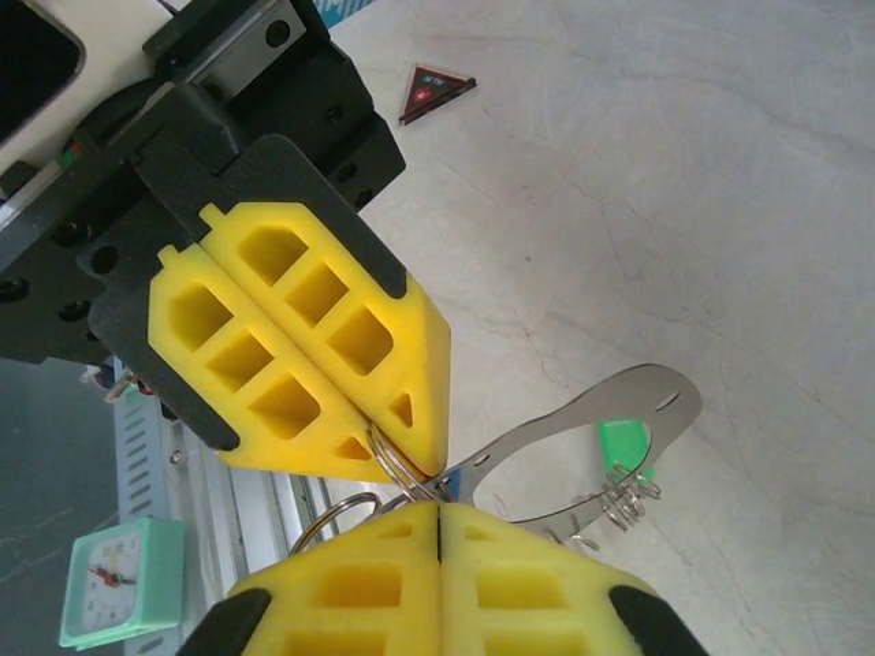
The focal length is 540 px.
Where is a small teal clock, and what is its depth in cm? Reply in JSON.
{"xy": [126, 567], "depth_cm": 31.0}
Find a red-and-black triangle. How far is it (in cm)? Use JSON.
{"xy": [435, 88], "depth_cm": 44.5}
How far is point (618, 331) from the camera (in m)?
0.306
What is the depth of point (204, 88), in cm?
11.3
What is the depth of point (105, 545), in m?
0.320
